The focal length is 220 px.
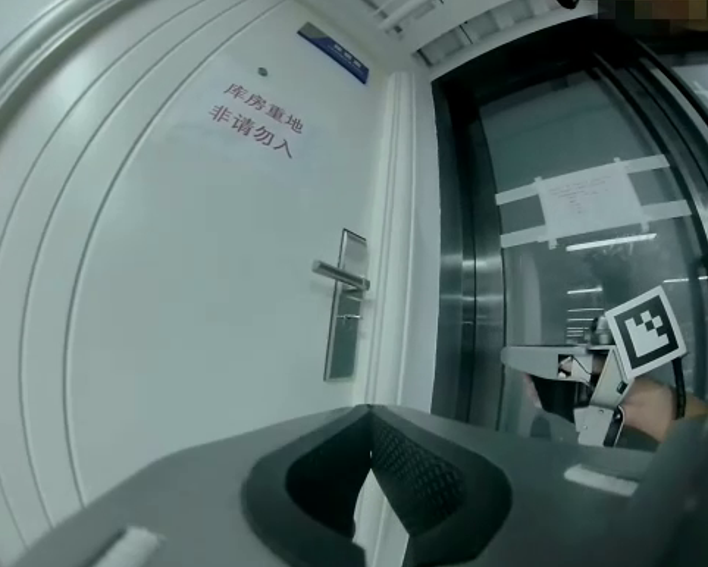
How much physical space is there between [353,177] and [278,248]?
0.291 meters

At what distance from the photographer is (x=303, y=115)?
46.9 centimetres

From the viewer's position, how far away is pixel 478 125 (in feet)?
2.860

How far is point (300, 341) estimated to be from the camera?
1.345 ft

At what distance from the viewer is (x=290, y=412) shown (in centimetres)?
37.3

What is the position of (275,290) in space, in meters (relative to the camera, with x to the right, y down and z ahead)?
(-0.143, 0.011, 0.394)

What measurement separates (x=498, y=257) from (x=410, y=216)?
0.369 meters

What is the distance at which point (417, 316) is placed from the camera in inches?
23.28

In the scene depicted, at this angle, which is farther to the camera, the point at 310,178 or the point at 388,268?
the point at 388,268

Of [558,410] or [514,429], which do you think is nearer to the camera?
[558,410]

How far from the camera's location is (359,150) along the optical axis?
0.577 meters

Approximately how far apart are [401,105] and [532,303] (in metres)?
0.856

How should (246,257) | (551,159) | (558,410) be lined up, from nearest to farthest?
(558,410)
(246,257)
(551,159)

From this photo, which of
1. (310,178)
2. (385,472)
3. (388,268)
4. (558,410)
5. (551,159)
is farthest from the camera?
(551,159)

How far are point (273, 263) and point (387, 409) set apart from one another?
356mm

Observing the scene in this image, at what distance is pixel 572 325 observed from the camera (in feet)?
1.526

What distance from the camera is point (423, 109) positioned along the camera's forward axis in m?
0.860

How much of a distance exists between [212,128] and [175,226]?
0.205 meters

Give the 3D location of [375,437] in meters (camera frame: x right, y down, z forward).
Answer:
(0.009, 0.073, 0.091)

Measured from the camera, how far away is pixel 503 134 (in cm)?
77.9

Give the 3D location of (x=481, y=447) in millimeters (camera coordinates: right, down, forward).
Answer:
(43, 56, 57)

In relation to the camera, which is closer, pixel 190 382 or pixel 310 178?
pixel 190 382

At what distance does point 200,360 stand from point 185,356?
24 millimetres
